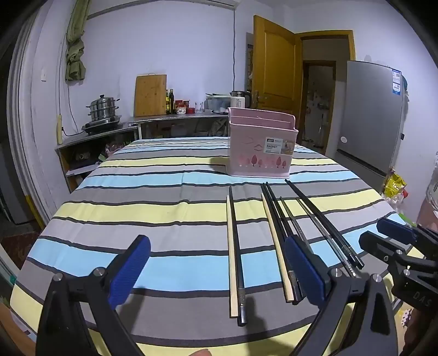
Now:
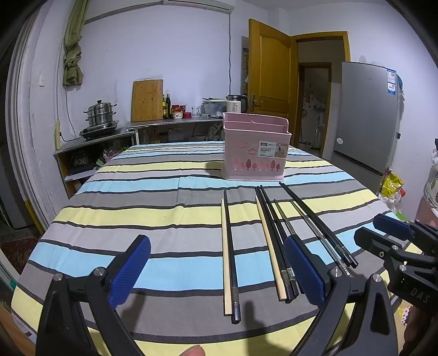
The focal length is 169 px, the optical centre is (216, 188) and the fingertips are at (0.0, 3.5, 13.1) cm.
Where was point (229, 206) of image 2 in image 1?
[234, 203]
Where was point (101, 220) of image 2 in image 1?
[102, 216]
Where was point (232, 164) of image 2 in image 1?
[238, 160]
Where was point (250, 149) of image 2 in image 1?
[256, 145]
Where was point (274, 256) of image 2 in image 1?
[281, 256]
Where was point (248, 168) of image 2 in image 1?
[254, 165]
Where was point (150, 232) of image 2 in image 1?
[152, 229]
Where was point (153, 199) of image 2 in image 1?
[155, 194]
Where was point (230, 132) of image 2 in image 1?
[236, 127]
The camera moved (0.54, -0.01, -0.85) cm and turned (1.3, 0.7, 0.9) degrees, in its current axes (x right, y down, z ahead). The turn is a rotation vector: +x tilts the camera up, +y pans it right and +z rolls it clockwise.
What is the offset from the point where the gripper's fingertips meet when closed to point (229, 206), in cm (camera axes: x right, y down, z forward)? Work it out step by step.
Same point in image 1: (234, 203)
Lens distortion: small
Without the rotation = (234, 203) rotated by (-1.3, -0.7, -0.9) degrees = (232, 207)
Disparity in x = 232 - 229 = 3 px, too small to triangulate
Depth by eye ~ 27.8 cm
Right of the camera ~ 2.0 cm
Down from the camera ~ 3.1 cm
From the fingertips = (right, down, depth) - fingertips = (2.0, 3.1, 27.8) - (0.0, 3.5, 13.1) = (2.0, -0.4, 14.7) cm
Between the fingers? no
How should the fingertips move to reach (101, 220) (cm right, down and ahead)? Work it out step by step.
Same point in image 1: (102, 216)
Lens distortion: too large to triangulate
Depth by eye ~ 22.8 cm
Right of the camera ~ -19.0 cm
Down from the camera ~ 5.4 cm
From the fingertips = (right, down, depth) - fingertips = (-19.0, 5.4, 22.8) - (0.0, 3.5, 13.1) = (-19.0, 1.9, 9.7) cm
Between the fingers? no
